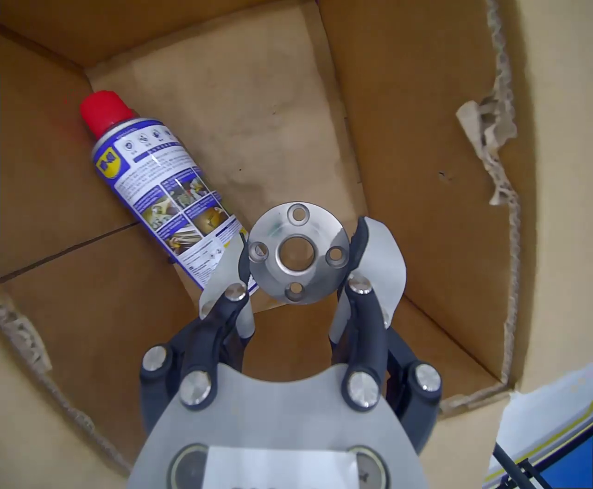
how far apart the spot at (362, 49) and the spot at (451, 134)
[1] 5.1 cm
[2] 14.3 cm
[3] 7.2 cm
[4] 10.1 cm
[4]
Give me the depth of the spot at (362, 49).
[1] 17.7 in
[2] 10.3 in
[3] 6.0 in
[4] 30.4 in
[3]
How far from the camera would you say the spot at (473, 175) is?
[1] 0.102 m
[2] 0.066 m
[1]
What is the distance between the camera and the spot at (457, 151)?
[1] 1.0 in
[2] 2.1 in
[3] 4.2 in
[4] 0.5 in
[3]
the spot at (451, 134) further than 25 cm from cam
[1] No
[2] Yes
[1]
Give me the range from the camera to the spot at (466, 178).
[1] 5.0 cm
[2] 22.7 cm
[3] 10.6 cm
[3]
